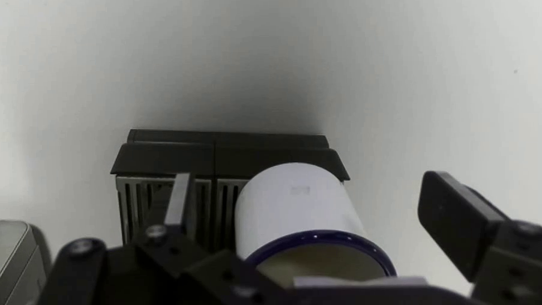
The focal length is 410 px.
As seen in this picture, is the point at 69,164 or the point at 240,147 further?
the point at 69,164

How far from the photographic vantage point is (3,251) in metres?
0.322

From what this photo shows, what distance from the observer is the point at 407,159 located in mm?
386

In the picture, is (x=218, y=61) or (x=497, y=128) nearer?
(x=218, y=61)

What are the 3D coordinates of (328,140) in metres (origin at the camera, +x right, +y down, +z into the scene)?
(0.049, -0.011, 0.367)

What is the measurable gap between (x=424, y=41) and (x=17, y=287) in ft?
1.270

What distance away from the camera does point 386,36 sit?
32.7 cm

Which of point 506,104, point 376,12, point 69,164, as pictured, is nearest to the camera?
point 376,12

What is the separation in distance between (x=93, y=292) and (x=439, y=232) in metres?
0.119

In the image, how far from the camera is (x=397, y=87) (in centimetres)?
34.9

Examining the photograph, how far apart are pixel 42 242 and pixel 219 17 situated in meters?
0.280

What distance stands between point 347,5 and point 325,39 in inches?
1.15

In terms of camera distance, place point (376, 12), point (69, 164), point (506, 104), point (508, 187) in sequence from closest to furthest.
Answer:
point (376, 12), point (69, 164), point (506, 104), point (508, 187)

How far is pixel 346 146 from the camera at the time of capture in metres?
0.372

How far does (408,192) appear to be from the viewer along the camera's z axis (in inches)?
15.93

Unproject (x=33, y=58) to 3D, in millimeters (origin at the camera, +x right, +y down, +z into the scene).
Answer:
(-184, -73, 298)

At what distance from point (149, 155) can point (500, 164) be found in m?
0.315

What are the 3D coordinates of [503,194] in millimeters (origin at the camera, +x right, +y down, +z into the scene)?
(217, 39, 418)

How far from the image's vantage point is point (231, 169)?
291mm

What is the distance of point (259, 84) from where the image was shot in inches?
13.09

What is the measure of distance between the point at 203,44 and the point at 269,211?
0.146m

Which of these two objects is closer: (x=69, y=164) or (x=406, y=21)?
(x=406, y=21)

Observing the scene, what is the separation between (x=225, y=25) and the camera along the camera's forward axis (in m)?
0.306
